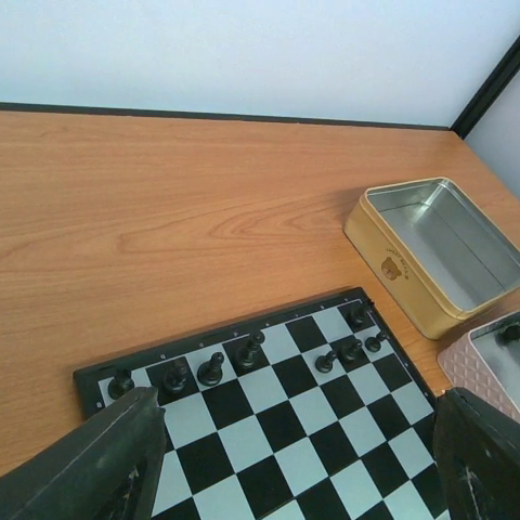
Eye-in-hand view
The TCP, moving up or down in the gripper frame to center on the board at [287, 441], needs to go 184 mm down.
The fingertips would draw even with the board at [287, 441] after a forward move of 160 mm.
